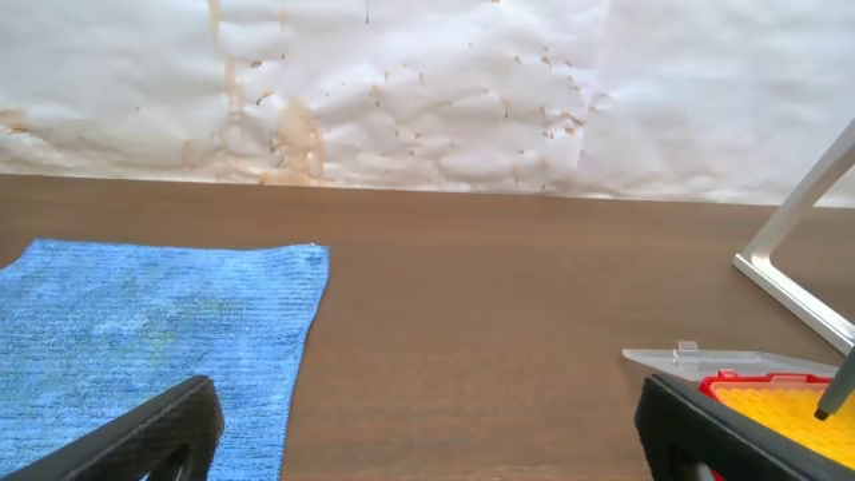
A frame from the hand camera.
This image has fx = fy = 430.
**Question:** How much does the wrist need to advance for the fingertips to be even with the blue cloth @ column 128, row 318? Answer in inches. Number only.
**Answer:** 7.9

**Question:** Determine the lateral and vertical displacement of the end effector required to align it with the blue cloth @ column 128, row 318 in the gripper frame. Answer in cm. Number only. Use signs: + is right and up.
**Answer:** [-25.1, -13.9]

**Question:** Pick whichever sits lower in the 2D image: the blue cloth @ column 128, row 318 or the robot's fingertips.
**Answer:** the robot's fingertips

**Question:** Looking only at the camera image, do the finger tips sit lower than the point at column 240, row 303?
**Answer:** yes

